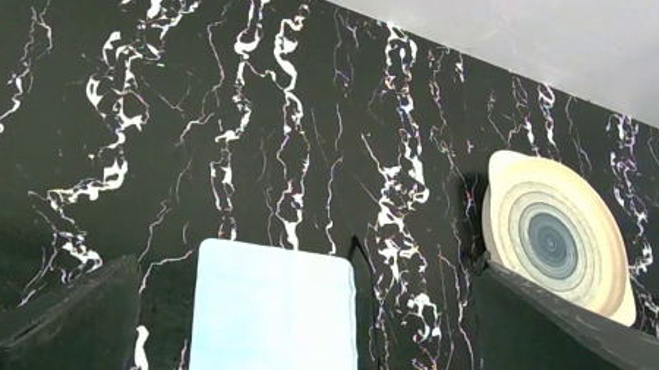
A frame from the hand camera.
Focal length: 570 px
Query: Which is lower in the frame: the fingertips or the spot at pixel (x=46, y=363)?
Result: In the frame, the spot at pixel (x=46, y=363) appears lower than the fingertips.
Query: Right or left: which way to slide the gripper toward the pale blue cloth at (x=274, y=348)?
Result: Left.
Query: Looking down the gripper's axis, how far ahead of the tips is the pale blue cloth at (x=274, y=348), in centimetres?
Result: About 11.6 cm along the axis.
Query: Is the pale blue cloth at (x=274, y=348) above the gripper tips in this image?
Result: No.
